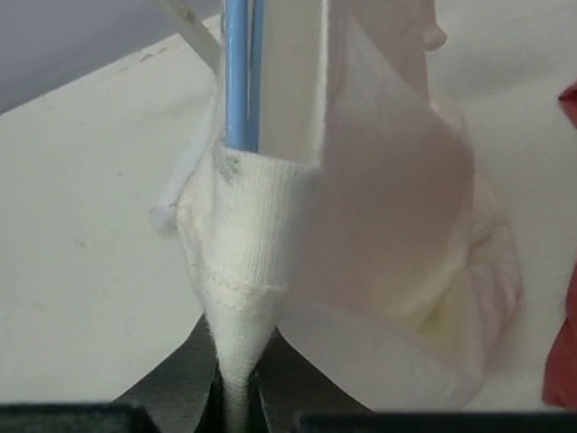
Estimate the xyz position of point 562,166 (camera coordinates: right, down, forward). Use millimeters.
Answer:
(230, -42, 508)

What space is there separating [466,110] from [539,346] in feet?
0.721

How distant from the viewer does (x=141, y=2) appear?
72.2 centimetres

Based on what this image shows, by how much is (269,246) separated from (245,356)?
0.065 feet

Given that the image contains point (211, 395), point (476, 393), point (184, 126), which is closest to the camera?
point (211, 395)

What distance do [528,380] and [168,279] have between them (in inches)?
14.31

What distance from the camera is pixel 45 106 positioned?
79.4cm

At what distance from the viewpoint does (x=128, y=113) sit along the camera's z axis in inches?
28.58

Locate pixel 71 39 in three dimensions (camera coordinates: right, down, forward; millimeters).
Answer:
(-289, -237, 760)

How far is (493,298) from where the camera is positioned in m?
0.475

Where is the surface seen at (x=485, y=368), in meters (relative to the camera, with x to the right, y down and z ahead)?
(0.158, 0.122, 0.478)

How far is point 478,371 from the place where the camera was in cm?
46.6

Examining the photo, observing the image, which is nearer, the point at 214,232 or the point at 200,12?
the point at 214,232

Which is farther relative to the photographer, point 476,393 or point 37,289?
point 37,289

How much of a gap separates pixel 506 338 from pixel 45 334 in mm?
508

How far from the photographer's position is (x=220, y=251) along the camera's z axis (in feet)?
0.323

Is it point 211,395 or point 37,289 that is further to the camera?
point 37,289

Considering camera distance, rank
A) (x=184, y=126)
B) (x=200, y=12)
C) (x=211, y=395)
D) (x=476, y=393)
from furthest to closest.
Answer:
(x=200, y=12) > (x=184, y=126) > (x=476, y=393) > (x=211, y=395)

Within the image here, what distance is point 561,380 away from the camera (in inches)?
17.41

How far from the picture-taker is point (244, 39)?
0.108 m

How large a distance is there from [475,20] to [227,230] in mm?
552

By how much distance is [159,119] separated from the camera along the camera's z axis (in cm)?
70.2

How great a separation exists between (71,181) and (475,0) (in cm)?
51.0
